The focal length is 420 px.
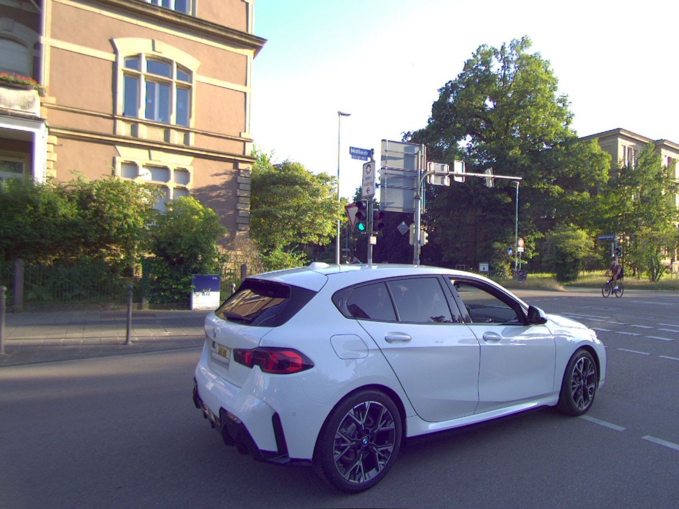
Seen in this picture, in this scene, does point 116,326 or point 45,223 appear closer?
point 116,326

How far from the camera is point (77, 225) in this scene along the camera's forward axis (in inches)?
492

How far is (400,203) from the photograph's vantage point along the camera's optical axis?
1771 centimetres

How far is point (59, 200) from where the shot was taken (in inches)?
477

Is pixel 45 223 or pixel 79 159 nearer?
pixel 45 223

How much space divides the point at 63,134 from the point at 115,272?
5.06 m

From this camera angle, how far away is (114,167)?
16.2 meters

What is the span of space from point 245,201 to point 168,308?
7.20 metres

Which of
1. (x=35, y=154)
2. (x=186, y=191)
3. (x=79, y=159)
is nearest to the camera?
(x=35, y=154)

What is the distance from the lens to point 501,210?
44.4m

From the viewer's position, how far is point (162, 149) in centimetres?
1698

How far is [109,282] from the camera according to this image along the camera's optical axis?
13335 millimetres

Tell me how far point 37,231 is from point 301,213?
30.3 ft

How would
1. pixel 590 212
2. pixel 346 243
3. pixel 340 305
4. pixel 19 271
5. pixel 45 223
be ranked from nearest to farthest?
pixel 340 305
pixel 19 271
pixel 45 223
pixel 590 212
pixel 346 243

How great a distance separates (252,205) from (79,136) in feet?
27.0

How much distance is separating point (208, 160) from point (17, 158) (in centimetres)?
661

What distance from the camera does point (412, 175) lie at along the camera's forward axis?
705 inches

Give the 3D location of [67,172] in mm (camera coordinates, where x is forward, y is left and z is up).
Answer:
(15519, 9697, 2810)

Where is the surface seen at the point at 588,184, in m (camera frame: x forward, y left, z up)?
(48.01, -29.54, 7.98)

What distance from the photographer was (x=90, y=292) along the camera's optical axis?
42.2 ft

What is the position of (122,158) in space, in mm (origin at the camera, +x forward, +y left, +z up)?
(16397, 8212, 3498)

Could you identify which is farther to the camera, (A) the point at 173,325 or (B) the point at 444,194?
(B) the point at 444,194

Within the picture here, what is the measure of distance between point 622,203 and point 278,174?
3239 centimetres
